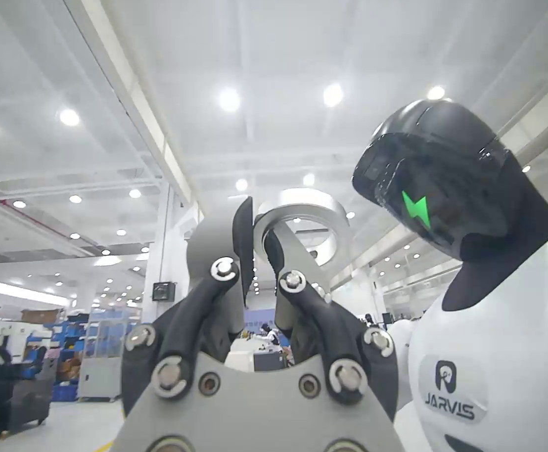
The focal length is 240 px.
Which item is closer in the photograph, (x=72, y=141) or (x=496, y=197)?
(x=496, y=197)

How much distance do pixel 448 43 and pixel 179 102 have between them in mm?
5002

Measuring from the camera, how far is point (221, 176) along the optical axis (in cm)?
615.5

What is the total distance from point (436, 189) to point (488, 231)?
0.258 feet

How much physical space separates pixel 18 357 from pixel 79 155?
12.900 feet

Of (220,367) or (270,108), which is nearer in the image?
(220,367)

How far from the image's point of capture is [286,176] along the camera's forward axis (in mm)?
6342

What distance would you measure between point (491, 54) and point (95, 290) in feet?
37.248

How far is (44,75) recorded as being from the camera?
3.343 metres

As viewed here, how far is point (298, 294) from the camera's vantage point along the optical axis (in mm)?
84

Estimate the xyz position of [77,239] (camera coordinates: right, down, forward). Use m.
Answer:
(-6.177, 0.424, 6.895)

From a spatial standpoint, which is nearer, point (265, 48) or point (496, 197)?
point (496, 197)

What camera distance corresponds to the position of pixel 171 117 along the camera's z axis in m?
4.625

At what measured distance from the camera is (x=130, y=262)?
7.307 m

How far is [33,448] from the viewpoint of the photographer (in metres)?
2.331

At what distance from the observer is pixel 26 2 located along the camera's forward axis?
2.538 meters

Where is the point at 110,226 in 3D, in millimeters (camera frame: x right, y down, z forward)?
(-4981, 30, 6805)
